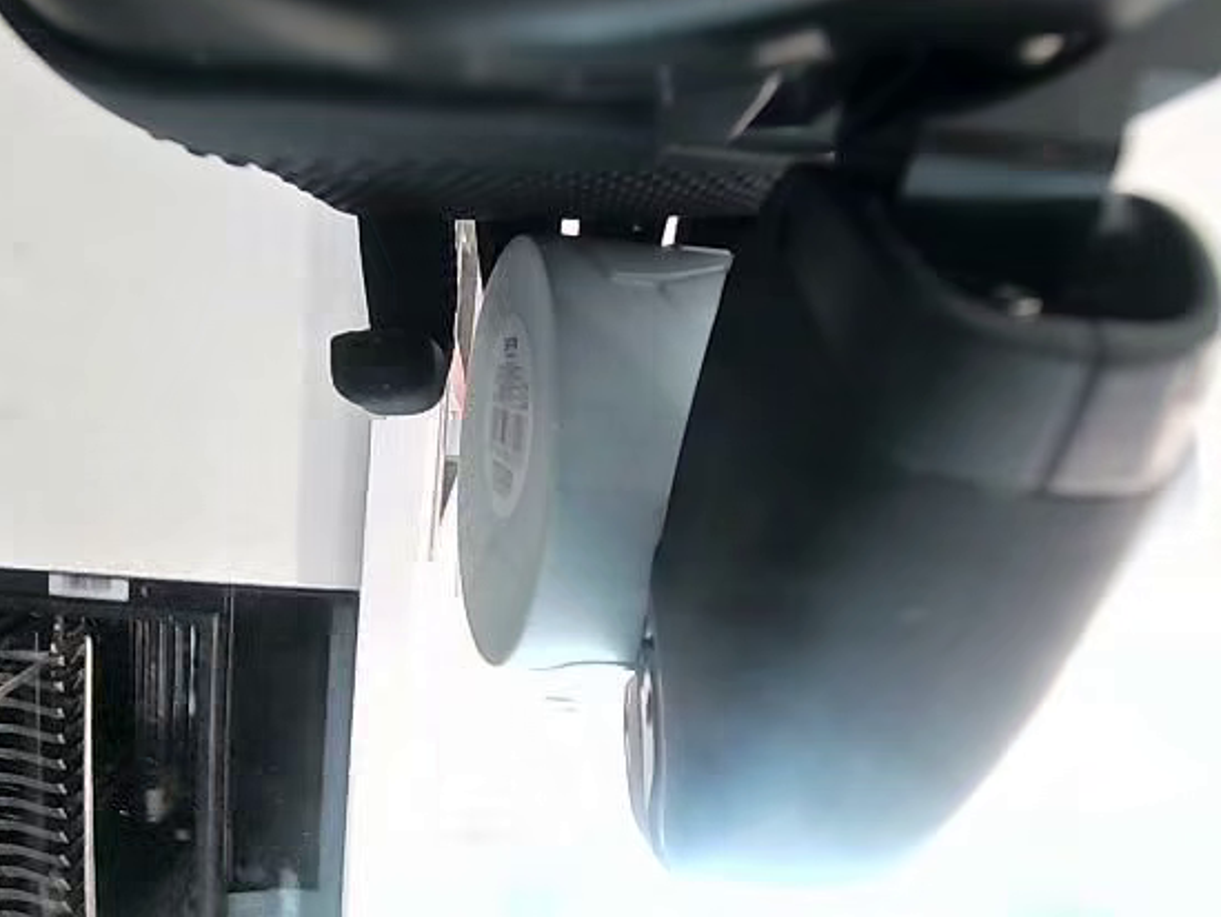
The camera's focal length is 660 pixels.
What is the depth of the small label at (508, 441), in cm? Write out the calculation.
True span ≈ 2.9 cm
Opposite edges: (502, 516), (518, 319)
Apparent span = √((518 - 502)² + (516 - 319)²) = 198 px
Depth = focal length · true span / apparent span = 660 · 2.9 / 198 = 9.7 cm
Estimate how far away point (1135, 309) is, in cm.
4.6
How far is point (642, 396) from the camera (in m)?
0.081
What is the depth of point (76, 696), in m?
0.558
